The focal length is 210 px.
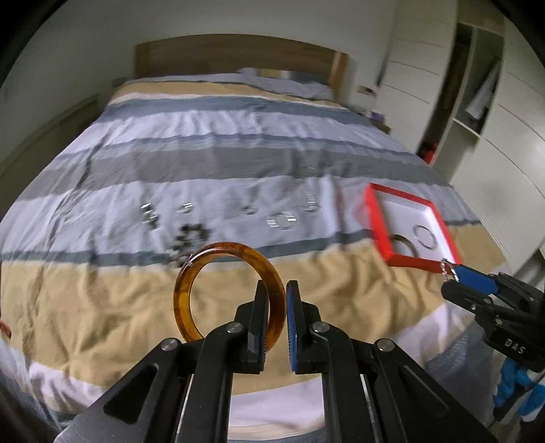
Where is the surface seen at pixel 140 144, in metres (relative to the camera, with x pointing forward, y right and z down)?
(0.491, -0.407, -0.262)

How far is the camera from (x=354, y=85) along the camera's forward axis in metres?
1.625

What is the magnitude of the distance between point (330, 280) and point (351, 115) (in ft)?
4.049

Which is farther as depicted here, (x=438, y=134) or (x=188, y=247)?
(x=438, y=134)

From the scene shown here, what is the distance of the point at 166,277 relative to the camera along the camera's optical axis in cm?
24.5

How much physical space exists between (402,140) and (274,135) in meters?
1.570

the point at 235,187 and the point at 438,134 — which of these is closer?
the point at 235,187

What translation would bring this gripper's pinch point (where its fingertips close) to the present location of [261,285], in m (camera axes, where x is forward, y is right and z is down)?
(-0.017, -0.008, -0.006)

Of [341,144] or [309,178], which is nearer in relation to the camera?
[309,178]

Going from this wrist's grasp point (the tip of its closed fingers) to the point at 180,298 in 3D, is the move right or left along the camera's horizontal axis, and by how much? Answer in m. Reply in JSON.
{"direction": "left", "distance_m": 0.054}

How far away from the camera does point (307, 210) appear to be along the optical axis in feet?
1.276

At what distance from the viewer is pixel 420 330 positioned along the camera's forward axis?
0.242 meters

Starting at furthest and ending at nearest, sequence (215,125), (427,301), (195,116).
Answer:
(195,116) → (215,125) → (427,301)

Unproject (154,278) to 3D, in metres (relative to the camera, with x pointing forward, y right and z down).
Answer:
(0.241, -0.162, 0.061)

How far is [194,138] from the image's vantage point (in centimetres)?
54.6

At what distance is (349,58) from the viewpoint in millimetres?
1405

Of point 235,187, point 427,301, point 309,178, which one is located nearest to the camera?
point 427,301

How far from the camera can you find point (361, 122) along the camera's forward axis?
1047 mm

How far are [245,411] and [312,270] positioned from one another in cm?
20.5

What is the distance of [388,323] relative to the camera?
23.5cm

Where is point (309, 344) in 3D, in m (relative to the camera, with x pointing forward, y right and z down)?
(0.074, 0.013, 0.044)

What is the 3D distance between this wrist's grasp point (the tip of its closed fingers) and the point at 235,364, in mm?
69

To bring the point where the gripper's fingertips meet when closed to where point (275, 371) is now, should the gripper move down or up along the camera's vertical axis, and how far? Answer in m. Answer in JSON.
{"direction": "down", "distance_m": 0.112}

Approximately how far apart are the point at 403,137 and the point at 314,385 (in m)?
2.031

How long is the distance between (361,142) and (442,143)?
1.175 meters

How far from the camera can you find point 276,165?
486 mm

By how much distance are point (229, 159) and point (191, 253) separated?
10.87 inches
